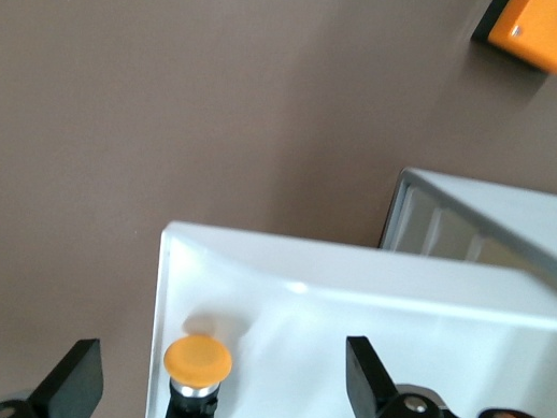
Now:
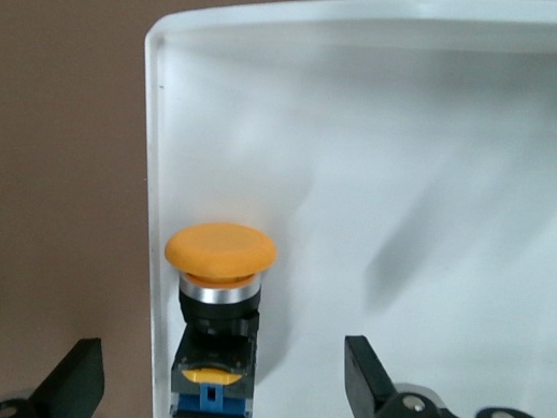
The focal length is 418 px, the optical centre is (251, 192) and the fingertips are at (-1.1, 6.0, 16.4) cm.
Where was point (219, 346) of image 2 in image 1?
[192, 417]
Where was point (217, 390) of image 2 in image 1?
out of view
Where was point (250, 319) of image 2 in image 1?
[212, 404]
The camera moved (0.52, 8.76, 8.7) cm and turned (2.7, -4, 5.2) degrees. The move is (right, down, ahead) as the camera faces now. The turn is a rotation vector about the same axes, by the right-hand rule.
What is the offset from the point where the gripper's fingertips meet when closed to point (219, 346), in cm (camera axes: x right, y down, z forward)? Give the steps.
Match in image 1: (192, 417)
Lens distortion: small
Corrected for the turn = (192, 417) rotated by (-2.7, 4, -5.2) degrees = (242, 445)
Shift in y = 445 - 346 = 99 px
Pixels from centre = 445 - 192 = 253 px
Depth = (focal length * move down - pixels from centre * move ahead) / shift = (418 * 8.76 - 253 * 8.7) / 99 = (3661.68 - 2201.1) / 99 = 1460.58 / 99 = 14.8 cm
Right of the camera = (x - centre x) * depth / focal length = (219 - 251) * 14.8 / 418 = -1.1 cm
Down from the camera = (y - centre y) * depth / focal length = (346 - 192) * 14.8 / 418 = 5.5 cm
From the fingertips = (right, down, depth) - fingertips = (-1.1, 5.5, 14.8) - (-1.1, 6.0, 16.4) = (0.0, -0.5, -1.6) cm
Between the fingers? yes
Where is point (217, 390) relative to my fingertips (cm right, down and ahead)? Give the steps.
Match in image 1: out of view, so can't triangulate
Depth by eye: about 14.4 cm
Right of the camera = (x - centre x) * depth / focal length = (217 - 251) * 14.4 / 418 = -1.2 cm
Down from the camera = (y - centre y) * depth / focal length = (390 - 192) * 14.4 / 418 = 6.8 cm
From the fingertips = (right, down, depth) - fingertips = (-1.2, 6.8, 14.4) - (-1.1, 6.0, 16.4) = (-0.1, 0.8, -2.0) cm
Between the fingers? yes
